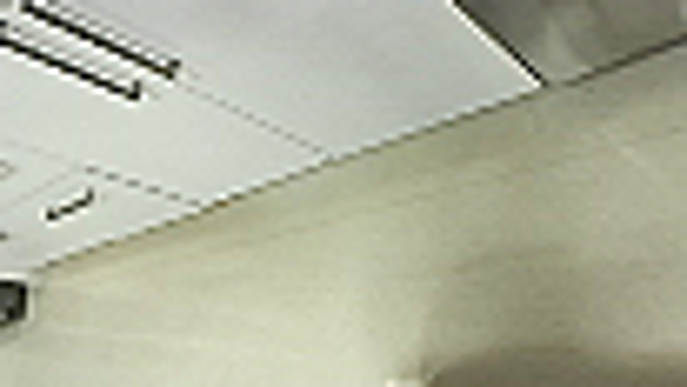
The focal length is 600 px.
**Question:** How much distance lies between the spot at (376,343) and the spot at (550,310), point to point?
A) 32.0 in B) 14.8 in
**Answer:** B

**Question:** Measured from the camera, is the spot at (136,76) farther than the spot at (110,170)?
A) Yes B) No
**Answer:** B

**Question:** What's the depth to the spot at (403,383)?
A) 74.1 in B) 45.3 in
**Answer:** B

